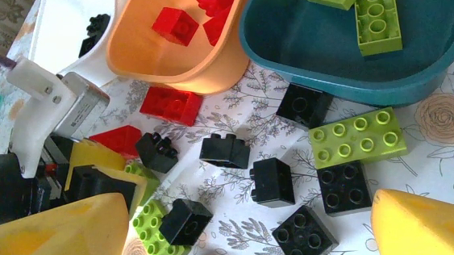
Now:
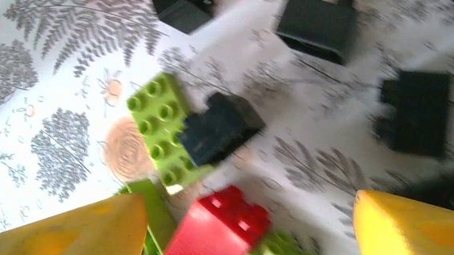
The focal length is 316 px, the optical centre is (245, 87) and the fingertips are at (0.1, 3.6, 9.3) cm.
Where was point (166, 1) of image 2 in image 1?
[149, 157]
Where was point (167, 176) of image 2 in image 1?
out of view
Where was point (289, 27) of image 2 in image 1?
[205, 155]
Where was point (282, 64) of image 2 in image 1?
[216, 177]
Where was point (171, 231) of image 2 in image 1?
out of view
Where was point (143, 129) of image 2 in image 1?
[143, 237]
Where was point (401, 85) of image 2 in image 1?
[256, 169]
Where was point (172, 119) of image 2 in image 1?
[158, 224]
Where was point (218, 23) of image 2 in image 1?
[181, 163]
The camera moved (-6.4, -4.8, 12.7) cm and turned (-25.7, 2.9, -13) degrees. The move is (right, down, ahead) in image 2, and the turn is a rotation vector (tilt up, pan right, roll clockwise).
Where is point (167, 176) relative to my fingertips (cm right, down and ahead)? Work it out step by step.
Match in image 1: out of view, so can't triangulate
Depth by eye ≈ 17.1 cm
Right of the camera = (x − centre x) × depth ÷ focal length = (167 − 245) × 17.1 ÷ 316 = -4.2 cm
Down from the camera = (y − centre y) × depth ÷ focal length = (176 − 87) × 17.1 ÷ 316 = 4.8 cm
Offset = (right, down, depth) − fingertips = (-4.2, 4.8, 17.1) − (0.1, 3.6, 9.3) = (-4.3, 1.2, 7.8) cm
Between the fingers? no
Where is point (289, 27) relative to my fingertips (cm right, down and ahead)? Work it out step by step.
Match in image 1: (205, 155)
Lens distortion: small
With the camera's turn undone = (205, 155) rotated by (25.7, -2.9, 13) degrees = (190, -1)
Disparity in x = 190 − 289 = -99 px
Pixels from centre = 190 − 245 = -55 px
Depth = (focal length × move right − pixels from centre × move ahead) ÷ disparity = (316 × (-6.4) − (-55) × 12.7) ÷ (-99) = (-2022.4 − (-698.5)) ÷ (-99) = -1323.9 ÷ (-99) = 13.4 cm
Right of the camera = (x − centre x) × depth ÷ focal length = (289 − 245) × 13.4 ÷ 316 = 1.9 cm
Down from the camera = (y − centre y) × depth ÷ focal length = (27 − 87) × 13.4 ÷ 316 = -2.5 cm
Offset = (right, down, depth) − fingertips = (1.9, -2.5, 13.4) − (0.1, 3.6, 9.3) = (1.8, -6.1, 4.1) cm
Between the fingers? no
